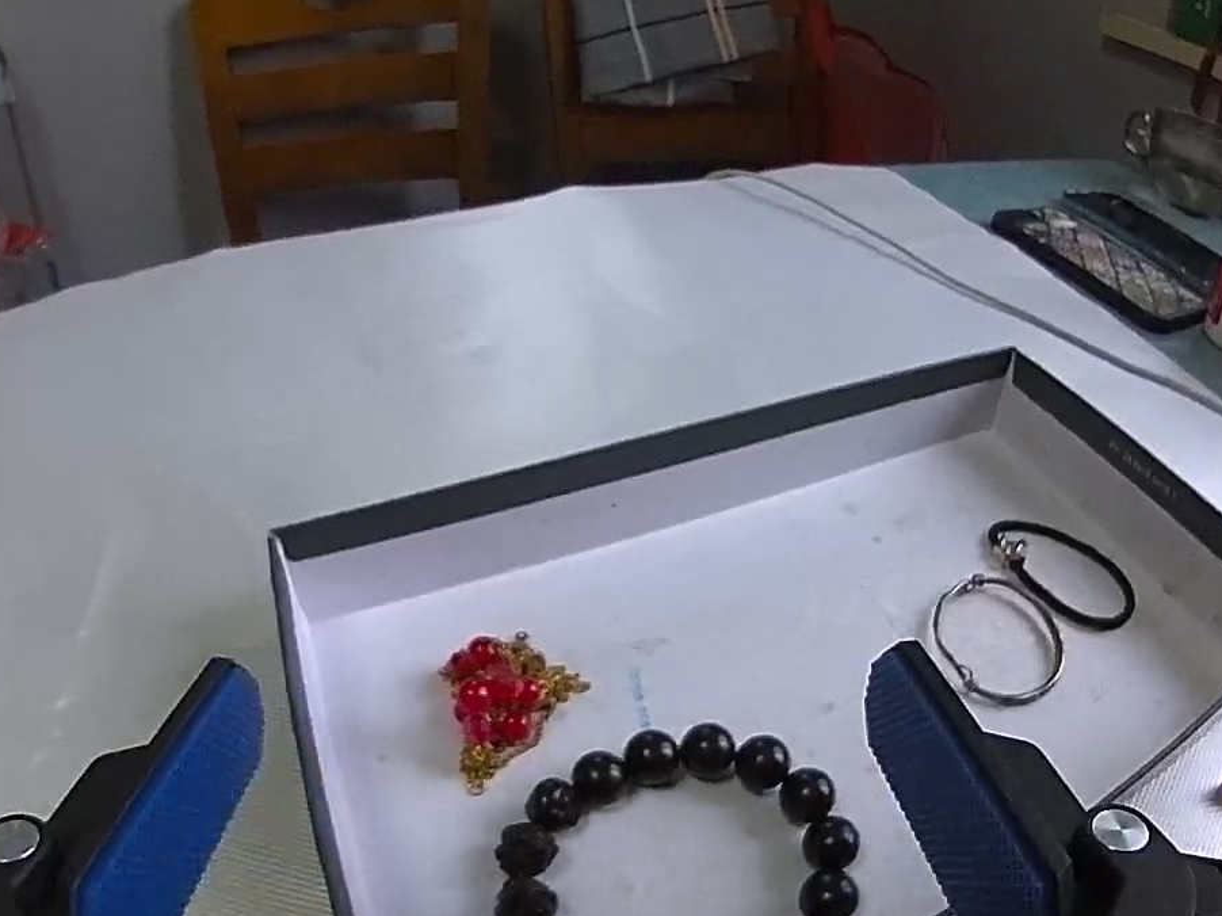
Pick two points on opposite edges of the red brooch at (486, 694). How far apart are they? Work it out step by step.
Actual size ~ 3.3 cm
Edge pixels: (450, 658), (534, 742)
Size in pixels = sqrt((534 - 450)**2 + (742 - 658)**2) = 119 px
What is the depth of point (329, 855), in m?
0.154
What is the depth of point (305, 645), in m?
0.232
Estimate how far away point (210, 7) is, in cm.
94.8
